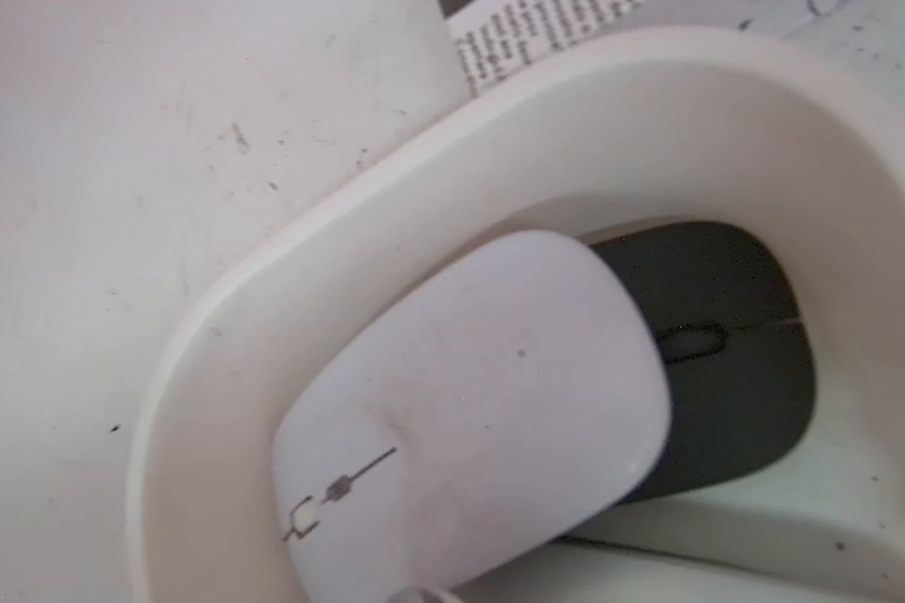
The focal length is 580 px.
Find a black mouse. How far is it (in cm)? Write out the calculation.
Location: (732, 369)
Edge pixels: (694, 221), (723, 481)
Apparent size = sqrt((723 - 694)**2 + (481 - 221)**2) = 262 px
Real size ~ 5.4 cm
Depth = focal length * real size / apparent size = 580 * 5.4 / 262 = 12.0 cm
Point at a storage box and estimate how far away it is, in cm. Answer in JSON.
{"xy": [235, 296], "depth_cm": 13.5}
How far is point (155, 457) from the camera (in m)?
0.144
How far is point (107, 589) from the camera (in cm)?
23.2
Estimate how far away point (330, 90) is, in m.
0.217
